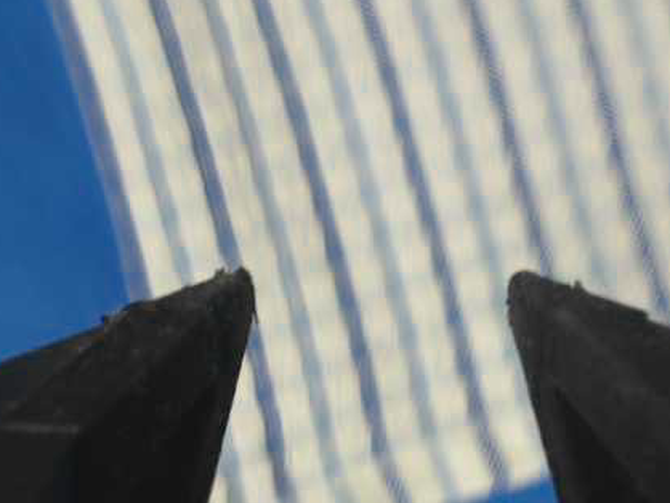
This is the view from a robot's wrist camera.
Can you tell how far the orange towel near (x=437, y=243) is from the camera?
I can't spot any orange towel.
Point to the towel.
(x=513, y=72)
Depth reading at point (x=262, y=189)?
Somewhere near 26.7 centimeters.
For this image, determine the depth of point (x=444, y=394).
The depth is 27.1 centimeters.
